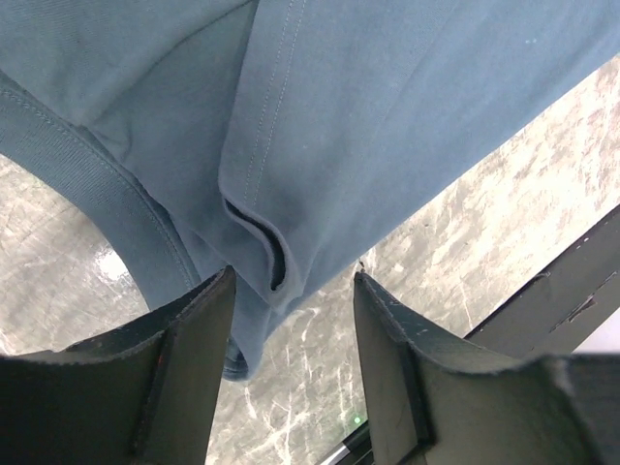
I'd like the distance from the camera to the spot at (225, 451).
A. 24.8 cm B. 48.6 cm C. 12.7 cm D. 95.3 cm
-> A. 24.8 cm
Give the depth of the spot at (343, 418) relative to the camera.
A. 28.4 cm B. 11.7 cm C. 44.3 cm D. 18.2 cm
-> A. 28.4 cm
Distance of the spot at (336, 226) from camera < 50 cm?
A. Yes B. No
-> A. Yes
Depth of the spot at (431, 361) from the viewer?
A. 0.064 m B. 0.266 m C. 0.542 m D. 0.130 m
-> A. 0.064 m
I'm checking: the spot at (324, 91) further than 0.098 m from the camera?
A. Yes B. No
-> A. Yes
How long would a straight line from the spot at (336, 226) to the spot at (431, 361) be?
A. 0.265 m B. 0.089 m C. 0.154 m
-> C. 0.154 m
